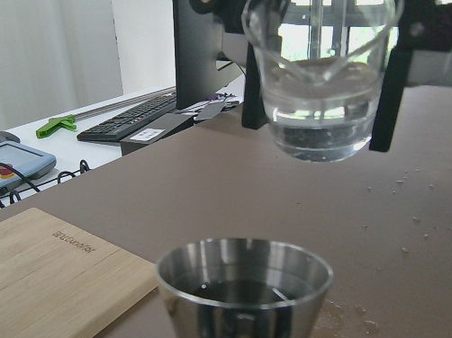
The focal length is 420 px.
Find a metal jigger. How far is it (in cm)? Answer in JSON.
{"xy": [260, 329], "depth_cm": 12.5}
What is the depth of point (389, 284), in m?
0.413
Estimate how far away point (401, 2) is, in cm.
12.6
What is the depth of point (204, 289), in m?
0.143
